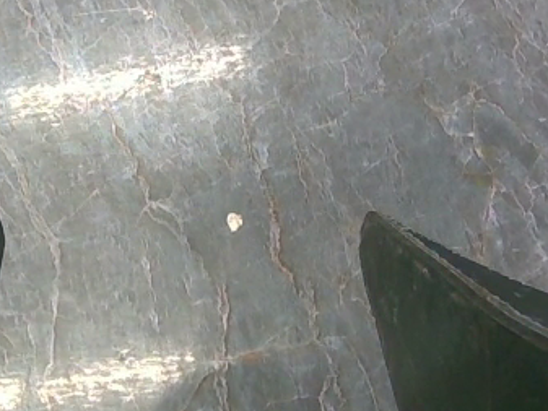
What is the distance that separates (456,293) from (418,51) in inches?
7.24

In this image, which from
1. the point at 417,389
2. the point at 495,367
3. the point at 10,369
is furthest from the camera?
the point at 10,369

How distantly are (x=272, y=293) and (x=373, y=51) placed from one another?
0.108 m

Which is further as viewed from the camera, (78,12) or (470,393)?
(78,12)

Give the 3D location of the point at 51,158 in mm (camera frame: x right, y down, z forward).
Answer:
(-96, -20, 264)

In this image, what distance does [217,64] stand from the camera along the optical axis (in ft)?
0.876

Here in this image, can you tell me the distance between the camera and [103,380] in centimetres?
25.8

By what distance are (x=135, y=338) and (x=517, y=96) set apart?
18.2 cm

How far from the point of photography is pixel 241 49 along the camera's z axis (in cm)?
26.7

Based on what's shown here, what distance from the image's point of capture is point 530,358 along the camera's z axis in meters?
0.084

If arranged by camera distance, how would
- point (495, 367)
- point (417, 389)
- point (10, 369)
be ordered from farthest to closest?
point (10, 369) → point (417, 389) → point (495, 367)

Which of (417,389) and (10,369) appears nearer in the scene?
(417,389)

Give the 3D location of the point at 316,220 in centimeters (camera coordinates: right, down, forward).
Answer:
(1.6, 0.5, 26.3)

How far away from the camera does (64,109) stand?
0.265 m

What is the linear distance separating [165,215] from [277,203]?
46 mm

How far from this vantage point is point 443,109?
266 mm

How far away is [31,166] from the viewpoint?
0.865 feet

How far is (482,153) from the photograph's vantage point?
0.265 meters

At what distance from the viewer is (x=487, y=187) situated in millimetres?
264

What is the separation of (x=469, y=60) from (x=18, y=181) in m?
0.195

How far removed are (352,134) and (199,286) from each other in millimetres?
88

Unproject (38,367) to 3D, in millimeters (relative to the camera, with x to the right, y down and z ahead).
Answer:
(-97, 67, 258)

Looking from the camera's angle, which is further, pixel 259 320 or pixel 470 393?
pixel 259 320
